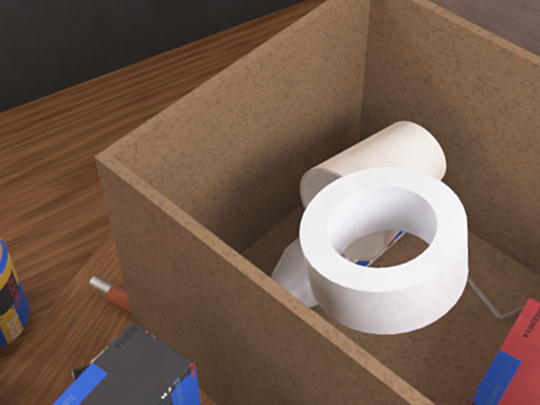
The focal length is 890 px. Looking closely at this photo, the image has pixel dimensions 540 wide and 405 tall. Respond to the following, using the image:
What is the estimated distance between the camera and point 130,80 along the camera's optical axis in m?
1.007

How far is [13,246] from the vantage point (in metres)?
0.852

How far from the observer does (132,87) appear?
1.000m

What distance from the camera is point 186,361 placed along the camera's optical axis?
563 mm

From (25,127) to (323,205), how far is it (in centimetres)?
44.7

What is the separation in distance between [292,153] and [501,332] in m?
0.241

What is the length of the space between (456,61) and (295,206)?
22.1 centimetres

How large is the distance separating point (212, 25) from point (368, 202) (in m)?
0.579

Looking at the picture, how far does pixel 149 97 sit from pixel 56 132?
0.108 meters

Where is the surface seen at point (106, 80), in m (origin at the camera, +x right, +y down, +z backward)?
(-0.185, -0.138, -1.008)

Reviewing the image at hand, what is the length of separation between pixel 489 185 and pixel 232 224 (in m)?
0.231

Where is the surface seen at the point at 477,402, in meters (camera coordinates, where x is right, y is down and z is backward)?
(0.152, 0.147, -0.654)

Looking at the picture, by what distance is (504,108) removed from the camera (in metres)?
0.728

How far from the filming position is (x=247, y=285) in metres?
0.558

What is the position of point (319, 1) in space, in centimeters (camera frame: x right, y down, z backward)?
(6.1, -24.8, -109.9)

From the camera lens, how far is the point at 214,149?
0.712 metres

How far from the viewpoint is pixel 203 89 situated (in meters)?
0.665

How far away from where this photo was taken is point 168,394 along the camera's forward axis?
55.2 centimetres
